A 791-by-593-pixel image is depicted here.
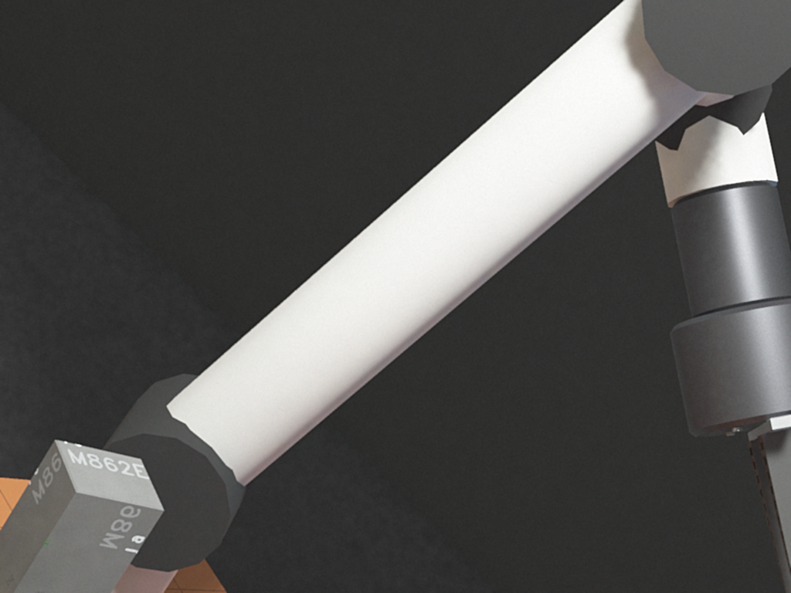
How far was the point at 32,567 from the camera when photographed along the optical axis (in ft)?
2.81

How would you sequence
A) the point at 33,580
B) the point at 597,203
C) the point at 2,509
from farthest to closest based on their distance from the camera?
the point at 597,203, the point at 2,509, the point at 33,580

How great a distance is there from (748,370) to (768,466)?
0.05 m

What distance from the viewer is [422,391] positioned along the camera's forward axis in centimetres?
353.5

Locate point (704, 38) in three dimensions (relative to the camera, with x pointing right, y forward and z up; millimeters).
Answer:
(135, 838, 112)

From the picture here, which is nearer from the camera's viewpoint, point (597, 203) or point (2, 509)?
point (2, 509)

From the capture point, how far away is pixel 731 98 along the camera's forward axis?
966mm

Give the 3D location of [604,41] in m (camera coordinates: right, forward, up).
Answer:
(0.094, 0.867, 0.115)

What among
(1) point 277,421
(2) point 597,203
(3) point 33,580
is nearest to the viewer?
(3) point 33,580

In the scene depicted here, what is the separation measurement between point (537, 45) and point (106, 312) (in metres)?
0.92

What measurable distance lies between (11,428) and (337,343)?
2.17 meters

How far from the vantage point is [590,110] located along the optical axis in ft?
2.85

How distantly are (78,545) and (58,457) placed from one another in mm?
40

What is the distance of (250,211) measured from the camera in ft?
12.22

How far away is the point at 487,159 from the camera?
88.8 centimetres

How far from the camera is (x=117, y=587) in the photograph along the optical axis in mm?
981

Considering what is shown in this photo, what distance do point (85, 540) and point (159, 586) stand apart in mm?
140

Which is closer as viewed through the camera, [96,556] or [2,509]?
[96,556]

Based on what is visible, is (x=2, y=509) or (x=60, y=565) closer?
(x=60, y=565)

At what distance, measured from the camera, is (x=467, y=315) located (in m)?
3.48

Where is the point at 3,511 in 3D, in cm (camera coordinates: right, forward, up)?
(-22.8, 111.6, -12.5)

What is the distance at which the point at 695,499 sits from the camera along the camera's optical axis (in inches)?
128.36

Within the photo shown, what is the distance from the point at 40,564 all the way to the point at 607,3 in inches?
102.04
